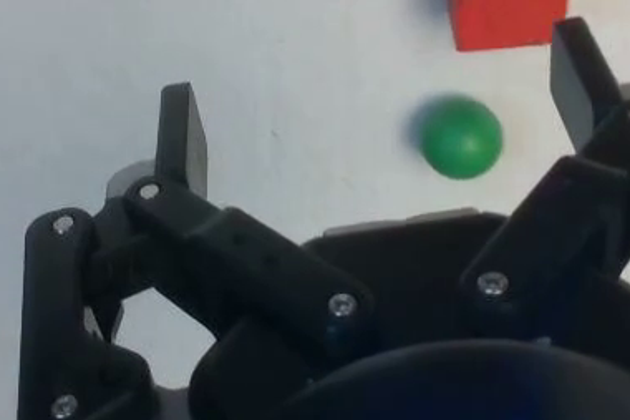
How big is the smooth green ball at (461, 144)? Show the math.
True span ≈ 4.3 cm
Opposite edges: (461, 97), (461, 178)
Apparent span = 178 − 97 = 81 px
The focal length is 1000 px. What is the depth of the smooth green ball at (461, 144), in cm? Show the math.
Depth = focal length × true span / apparent span = 1000 × 4.3 / 81 = 53.1 cm
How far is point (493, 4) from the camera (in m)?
0.459
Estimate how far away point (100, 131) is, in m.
0.578
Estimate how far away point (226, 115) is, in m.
0.565
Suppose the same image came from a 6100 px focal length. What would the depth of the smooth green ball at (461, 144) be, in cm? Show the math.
Depth = focal length × true span / apparent span = 6100 × 4.3 / 81 = 323.8 cm
